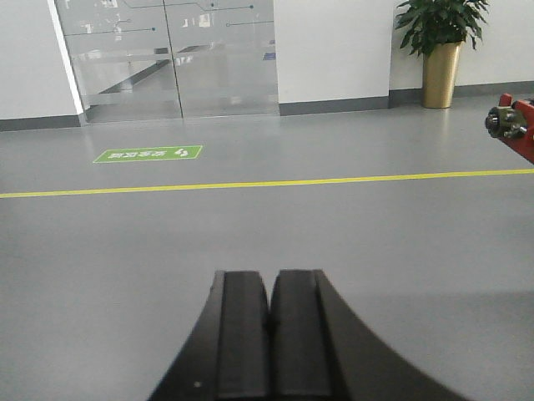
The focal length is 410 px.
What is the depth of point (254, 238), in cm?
182.1
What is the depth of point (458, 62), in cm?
330.6
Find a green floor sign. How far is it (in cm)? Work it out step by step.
Location: (169, 152)
Edges: (99, 157), (199, 151)
Size in pixels = √((199 − 99)² + (157 − 151)²) = 100 px
Actual size ≈ 72.4 cm
Depth = focal length × actual size / size in pixels = 410 × 72.4 / 100 = 296.8 cm
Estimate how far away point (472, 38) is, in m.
3.262
